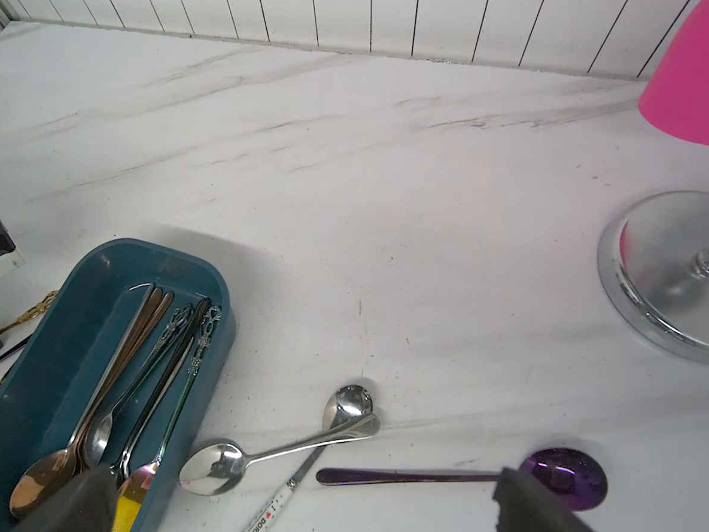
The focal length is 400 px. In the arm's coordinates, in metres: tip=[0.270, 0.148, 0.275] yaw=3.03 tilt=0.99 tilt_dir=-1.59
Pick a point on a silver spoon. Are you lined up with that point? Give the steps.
Silver spoon: at (213, 471)
Spot straight below the gripper: (346, 506)
Gap right in the image: about -0.105 m
Gap up in the image: about 0.021 m
Image right, in the arm's axes = (cos(yaw), sin(yaw)) = (cos(3.03), sin(3.03)) = (-0.994, 0.111)
Image up, in the arm's axes = (-sin(yaw), cos(yaw)) = (-0.111, -0.994)
Move = gap right * image right + gap up * image up = -0.105 * (-0.994, 0.111) + 0.021 * (-0.111, -0.994) = (0.102, -0.033) m
Target = tip + move = (0.270, 0.148) + (0.102, -0.033) = (0.372, 0.115) m
Length of the move = sqrt(0.102^2 + (-0.033)^2) = 0.107 m
Lined up (within 0.02 m)? 0.107 >= 0.02, so no
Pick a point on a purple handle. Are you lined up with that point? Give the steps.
Purple handle: at (332, 477)
Spot straight below the gripper: (346, 506)
Gap right in the image: about -0.009 m
Gap up in the image: about 0.019 m
Image right, in the arm's axes = (cos(yaw), sin(yaw)) = (cos(3.03), sin(3.03)) = (-0.994, 0.111)
Image up, in the arm's axes = (-sin(yaw), cos(yaw)) = (-0.111, -0.994)
Move = gap right * image right + gap up * image up = -0.009 * (-0.994, 0.111) + 0.019 * (-0.111, -0.994) = (0.007, -0.020) m
Target = tip + move = (0.270, 0.148) + (0.007, -0.020) = (0.277, 0.128) m
Length of the move = sqrt(0.007^2 + (-0.020)^2) = 0.021 m
Lined up (within 0.02 m)? 0.021 >= 0.02, so no
